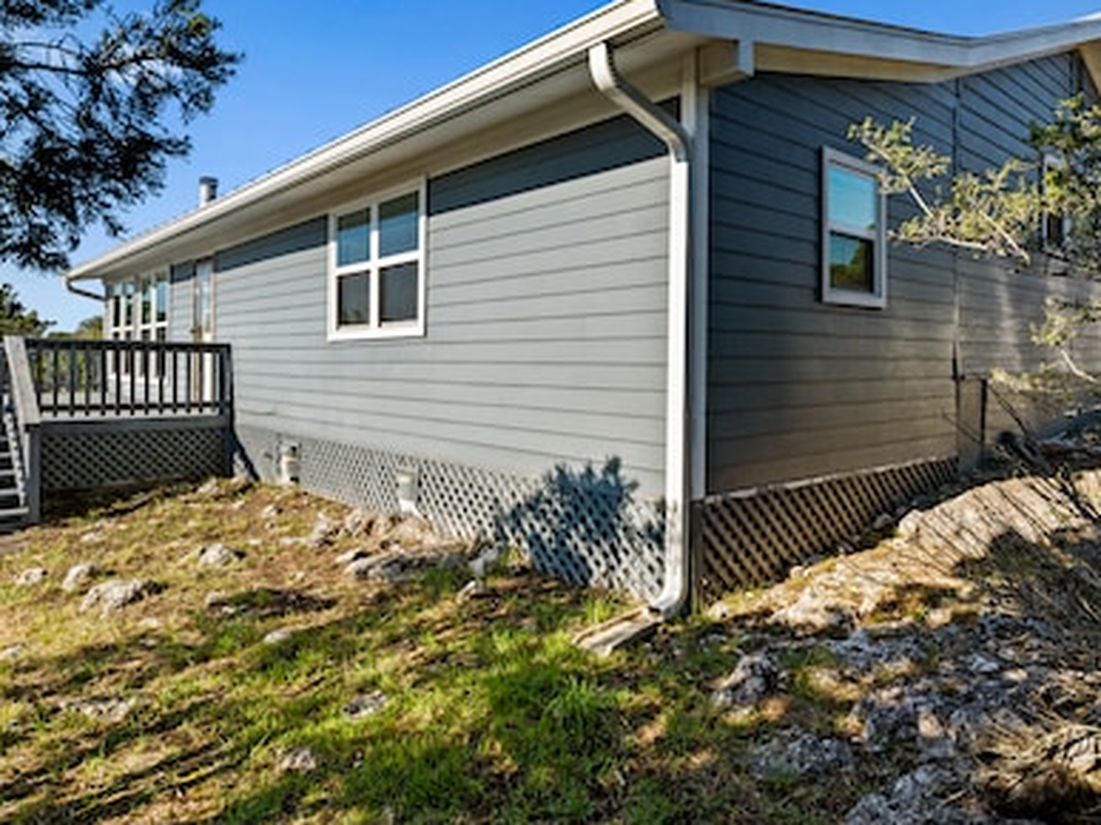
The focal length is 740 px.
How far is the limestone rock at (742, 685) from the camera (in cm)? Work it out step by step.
Endpoints: (720, 709), (771, 658)
Real span ≈ 32.9 cm
Span in pixels = √((771 − 720)² + (709 − 658)²) = 72 px
Depth = focal length × real span ÷ span in pixels = 740 × 32.9 ÷ 72 = 338.1 cm
